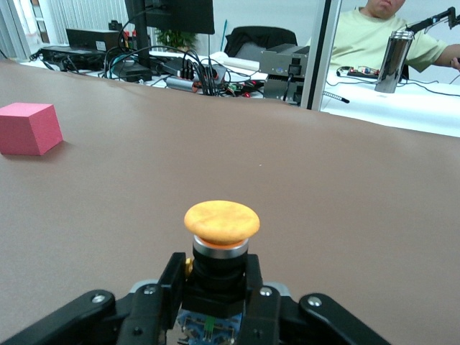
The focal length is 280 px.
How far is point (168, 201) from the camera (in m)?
0.312
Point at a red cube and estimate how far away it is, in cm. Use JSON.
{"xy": [29, 125], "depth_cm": 37.2}
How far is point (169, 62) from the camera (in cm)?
99.8
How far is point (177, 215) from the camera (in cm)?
29.2
